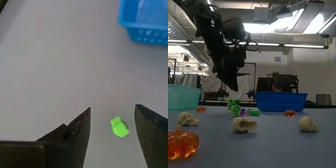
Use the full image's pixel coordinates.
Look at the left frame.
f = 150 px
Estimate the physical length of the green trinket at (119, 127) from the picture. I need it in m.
0.022 m

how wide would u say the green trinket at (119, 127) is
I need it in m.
0.015 m

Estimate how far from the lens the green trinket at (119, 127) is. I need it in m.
0.149 m

